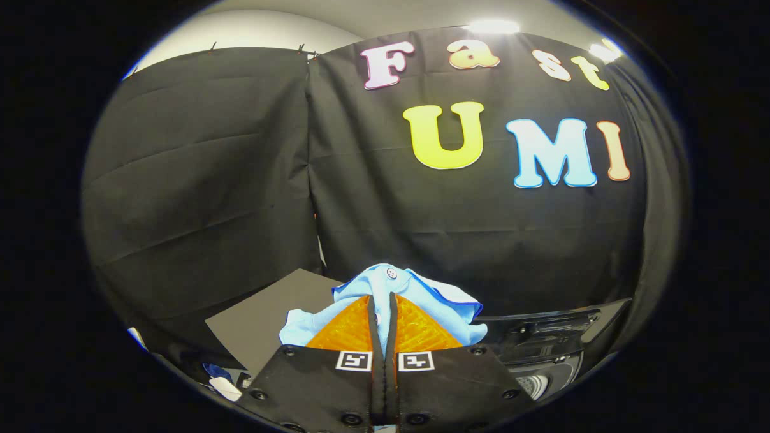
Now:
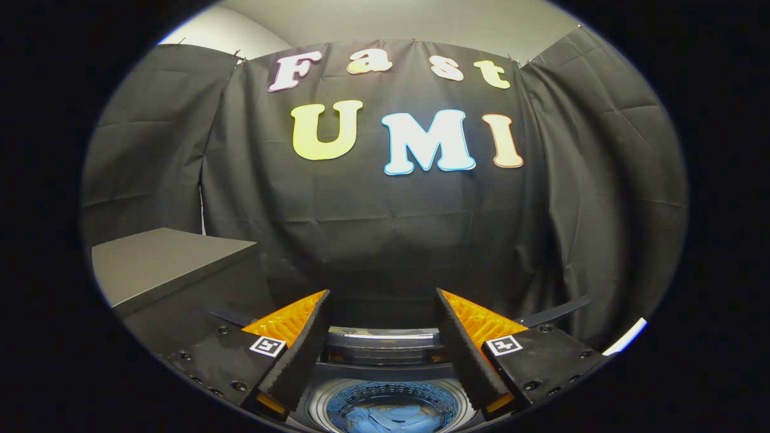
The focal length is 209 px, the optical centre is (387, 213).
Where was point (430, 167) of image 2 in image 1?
[558, 182]
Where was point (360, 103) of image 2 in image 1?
[480, 106]
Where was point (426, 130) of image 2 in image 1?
[553, 140]
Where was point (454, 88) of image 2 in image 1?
[567, 91]
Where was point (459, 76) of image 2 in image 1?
[567, 76]
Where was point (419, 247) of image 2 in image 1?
[539, 259]
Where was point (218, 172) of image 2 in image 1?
[328, 182]
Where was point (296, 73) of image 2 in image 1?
[392, 67]
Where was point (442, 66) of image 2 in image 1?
[547, 62]
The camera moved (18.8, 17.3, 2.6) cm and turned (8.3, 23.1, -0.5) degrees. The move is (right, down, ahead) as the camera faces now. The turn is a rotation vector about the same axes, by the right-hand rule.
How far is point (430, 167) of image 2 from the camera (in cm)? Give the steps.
In image 1: (558, 182)
Lens distortion: too large to triangulate
Depth ~ 78.1 cm
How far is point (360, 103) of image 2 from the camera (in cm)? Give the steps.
In image 1: (480, 106)
Lens distortion: too large to triangulate
Depth ~ 80.4 cm
